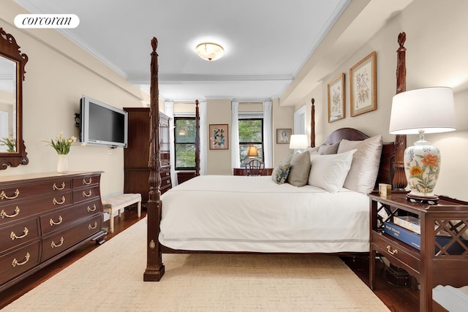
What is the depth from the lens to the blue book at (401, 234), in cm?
136.7
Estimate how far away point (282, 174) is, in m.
2.359
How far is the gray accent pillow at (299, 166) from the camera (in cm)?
226.0
